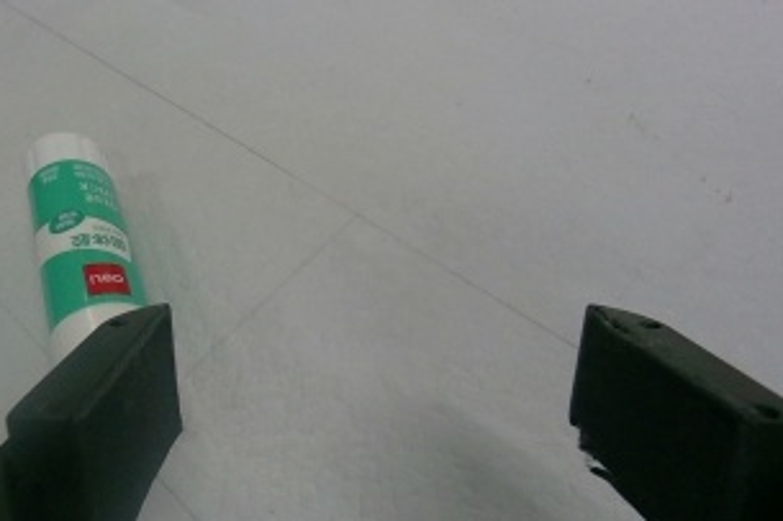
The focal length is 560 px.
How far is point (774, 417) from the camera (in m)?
0.065
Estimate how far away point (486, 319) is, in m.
0.150
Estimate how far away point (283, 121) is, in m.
0.200
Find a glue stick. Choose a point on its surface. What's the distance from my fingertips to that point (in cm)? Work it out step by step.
Where the fingertips would meet: at (369, 340), depth ≈ 11.2 cm
Glue stick: at (75, 245), depth ≈ 14.4 cm
Forward = object depth − fingertip depth = 14.4 − 11.2 = 3.2 cm
Right of the fingertips ≈ -7.3 cm
Down from the fingertips ≈ -2.3 cm
Total distance = √(forward² + right² + down²) = √(3.2² + (-7.3)² + (-2.3)²) = 8.3 cm
